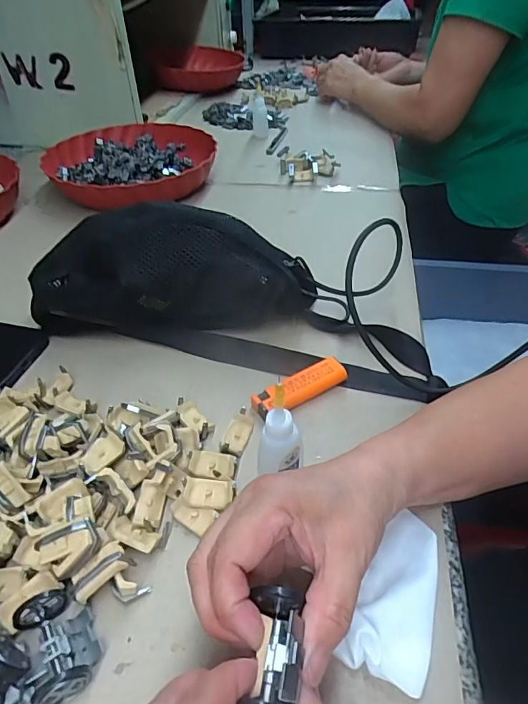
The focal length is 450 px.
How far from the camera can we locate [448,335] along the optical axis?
82.1cm

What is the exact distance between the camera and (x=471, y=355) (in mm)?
800

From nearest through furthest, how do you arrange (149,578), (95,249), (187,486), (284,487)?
(284,487) < (149,578) < (187,486) < (95,249)

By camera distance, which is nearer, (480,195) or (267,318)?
(267,318)

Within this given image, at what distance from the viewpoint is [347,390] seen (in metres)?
0.38

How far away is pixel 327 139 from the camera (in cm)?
78.0

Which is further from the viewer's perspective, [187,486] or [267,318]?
[267,318]

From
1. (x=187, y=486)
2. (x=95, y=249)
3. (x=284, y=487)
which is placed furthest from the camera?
(x=95, y=249)

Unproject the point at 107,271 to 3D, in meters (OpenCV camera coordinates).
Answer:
(-0.131, -0.067, 0.381)

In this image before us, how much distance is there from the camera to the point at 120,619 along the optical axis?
0.26 m

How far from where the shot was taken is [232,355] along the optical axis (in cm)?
40.7

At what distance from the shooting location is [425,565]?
26.5cm

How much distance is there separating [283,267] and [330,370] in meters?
0.11

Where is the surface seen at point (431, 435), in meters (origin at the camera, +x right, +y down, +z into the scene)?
(0.102, 0.050, 0.275)

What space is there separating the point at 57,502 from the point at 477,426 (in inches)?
10.74

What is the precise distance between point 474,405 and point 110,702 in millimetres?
267

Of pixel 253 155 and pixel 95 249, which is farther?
pixel 253 155

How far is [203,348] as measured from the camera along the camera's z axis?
40.7cm

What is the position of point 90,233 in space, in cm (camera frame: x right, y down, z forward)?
(-15.1, -10.3, 39.5)

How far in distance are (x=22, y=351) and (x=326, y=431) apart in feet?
0.96

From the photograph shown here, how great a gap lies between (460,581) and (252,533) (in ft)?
0.48

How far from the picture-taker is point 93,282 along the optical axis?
386mm

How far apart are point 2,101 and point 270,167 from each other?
0.49 m
